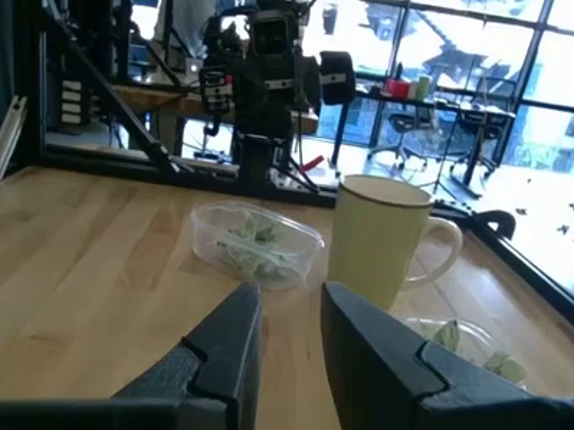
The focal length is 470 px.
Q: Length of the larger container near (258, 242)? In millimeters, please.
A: About 144 mm, I think.
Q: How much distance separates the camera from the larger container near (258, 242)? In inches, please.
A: Approximately 20.9 in.
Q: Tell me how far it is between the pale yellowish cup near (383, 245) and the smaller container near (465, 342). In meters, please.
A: Somewhere around 0.127 m.
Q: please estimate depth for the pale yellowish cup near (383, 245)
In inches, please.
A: The pale yellowish cup near (383, 245) sits about 17.5 in away.
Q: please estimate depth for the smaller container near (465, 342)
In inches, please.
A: The smaller container near (465, 342) sits about 13.5 in away.
